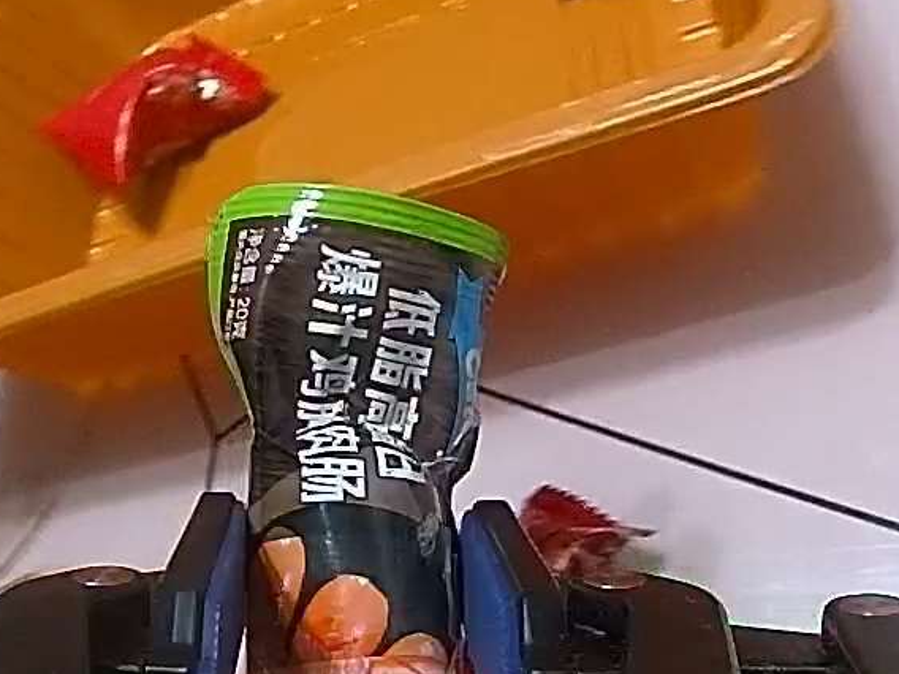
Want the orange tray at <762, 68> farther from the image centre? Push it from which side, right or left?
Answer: Left.
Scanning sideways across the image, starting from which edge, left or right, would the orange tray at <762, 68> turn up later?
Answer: Left.
